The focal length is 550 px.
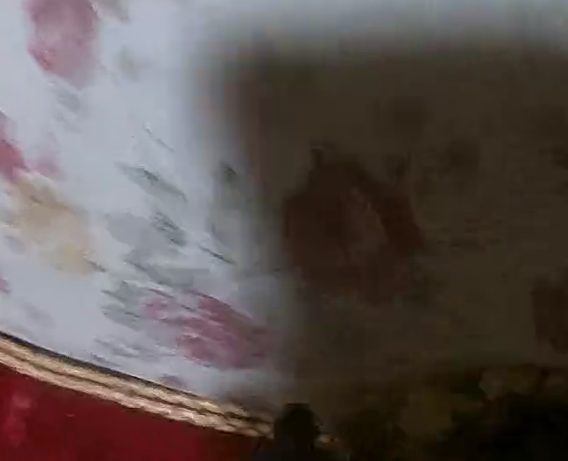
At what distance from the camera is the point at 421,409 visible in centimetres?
11.2

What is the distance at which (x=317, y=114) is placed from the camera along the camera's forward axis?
8.7 cm

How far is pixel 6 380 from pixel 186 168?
109mm

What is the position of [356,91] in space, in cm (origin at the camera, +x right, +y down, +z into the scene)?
(1.1, -2.2, 8.3)

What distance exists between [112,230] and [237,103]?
0.043 meters

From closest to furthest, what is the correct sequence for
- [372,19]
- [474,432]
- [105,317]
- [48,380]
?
1. [372,19]
2. [474,432]
3. [105,317]
4. [48,380]

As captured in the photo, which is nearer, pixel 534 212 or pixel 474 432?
pixel 534 212

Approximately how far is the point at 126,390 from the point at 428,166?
4.32 inches

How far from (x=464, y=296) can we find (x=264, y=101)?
0.051 m

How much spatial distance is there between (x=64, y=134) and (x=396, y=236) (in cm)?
7.0

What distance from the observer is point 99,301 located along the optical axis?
0.131 metres

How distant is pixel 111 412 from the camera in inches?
5.85

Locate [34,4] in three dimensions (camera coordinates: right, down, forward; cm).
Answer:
(-5.1, -4.4, 9.3)

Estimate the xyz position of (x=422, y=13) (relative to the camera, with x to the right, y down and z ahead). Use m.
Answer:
(0.018, -0.032, 0.073)

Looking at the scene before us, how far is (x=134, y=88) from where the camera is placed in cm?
9.5

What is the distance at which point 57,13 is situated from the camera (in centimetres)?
9.2

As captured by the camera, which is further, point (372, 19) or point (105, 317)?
point (105, 317)

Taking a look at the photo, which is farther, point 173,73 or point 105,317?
point 105,317

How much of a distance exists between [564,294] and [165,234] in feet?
0.261

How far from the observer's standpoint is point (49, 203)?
0.117 m

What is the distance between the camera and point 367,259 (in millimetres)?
100

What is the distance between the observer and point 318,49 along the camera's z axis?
0.081 metres

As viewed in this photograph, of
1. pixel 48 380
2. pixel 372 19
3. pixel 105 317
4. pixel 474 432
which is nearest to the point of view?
pixel 372 19
